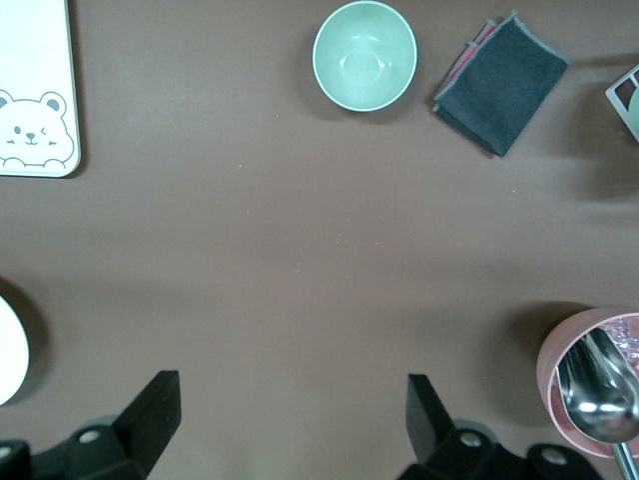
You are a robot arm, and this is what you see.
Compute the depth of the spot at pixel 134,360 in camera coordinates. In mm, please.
587 millimeters
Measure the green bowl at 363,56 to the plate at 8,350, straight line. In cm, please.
65.2 centimeters
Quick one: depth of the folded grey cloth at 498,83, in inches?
19.0 inches
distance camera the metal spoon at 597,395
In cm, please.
50.1 centimeters
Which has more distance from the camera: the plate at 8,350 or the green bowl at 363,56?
The plate
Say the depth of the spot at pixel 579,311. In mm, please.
549 millimeters
